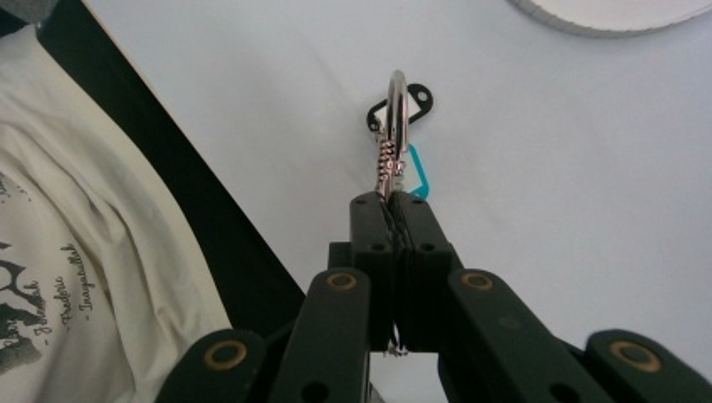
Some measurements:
- Report the depth value at the point at (x=247, y=128). In inches, please. Roughly is fine.
- roughly 10 inches
- Report the depth value at the point at (x=531, y=36). In inches, please. Roughly is fine.
- roughly 9 inches
- Report the depth value at the point at (x=504, y=136). In inches, please. Roughly is fine.
- roughly 9 inches
- Report the depth value at the point at (x=603, y=294). In inches, please. Roughly is fine.
- roughly 10 inches
